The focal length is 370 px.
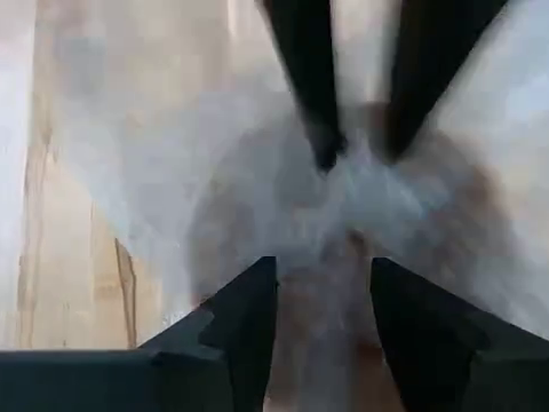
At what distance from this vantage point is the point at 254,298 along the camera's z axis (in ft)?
0.26

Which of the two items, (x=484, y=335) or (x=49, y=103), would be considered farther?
(x=49, y=103)

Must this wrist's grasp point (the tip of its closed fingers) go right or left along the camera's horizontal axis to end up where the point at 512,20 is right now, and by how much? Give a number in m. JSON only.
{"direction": "right", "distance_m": 0.114}

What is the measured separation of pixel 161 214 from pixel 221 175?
0.04 m

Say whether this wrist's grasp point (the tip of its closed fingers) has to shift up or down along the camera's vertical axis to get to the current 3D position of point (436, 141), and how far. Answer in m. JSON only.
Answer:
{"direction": "up", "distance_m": 0.053}

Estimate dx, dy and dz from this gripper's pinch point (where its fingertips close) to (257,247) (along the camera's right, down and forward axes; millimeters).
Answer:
(-24, 0, 75)

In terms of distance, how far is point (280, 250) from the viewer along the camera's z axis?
17.9cm

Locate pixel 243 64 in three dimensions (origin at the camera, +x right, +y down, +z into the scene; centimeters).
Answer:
(-1.8, -8.3, 21.9)

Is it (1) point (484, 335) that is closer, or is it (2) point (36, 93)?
(1) point (484, 335)

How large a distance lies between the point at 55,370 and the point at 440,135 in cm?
19.2

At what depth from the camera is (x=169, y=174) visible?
0.686 feet

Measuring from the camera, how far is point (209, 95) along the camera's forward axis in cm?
21.7

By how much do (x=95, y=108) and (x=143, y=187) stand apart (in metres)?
0.06

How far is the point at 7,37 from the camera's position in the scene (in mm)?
253

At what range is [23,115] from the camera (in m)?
0.23

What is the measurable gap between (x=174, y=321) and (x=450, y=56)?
16.9 centimetres

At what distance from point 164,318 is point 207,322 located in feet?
0.45

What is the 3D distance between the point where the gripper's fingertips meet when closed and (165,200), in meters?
0.12

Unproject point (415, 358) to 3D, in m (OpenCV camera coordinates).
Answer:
(0.030, 0.032, 0.075)

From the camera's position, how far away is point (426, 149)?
186 millimetres

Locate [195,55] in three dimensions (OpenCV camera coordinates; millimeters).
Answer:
(-48, -90, 226)

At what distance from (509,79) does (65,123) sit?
25.3cm

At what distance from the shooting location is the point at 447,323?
0.07 metres

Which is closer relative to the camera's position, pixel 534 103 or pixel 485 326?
pixel 485 326

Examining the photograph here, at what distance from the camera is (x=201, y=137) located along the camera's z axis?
0.21 meters
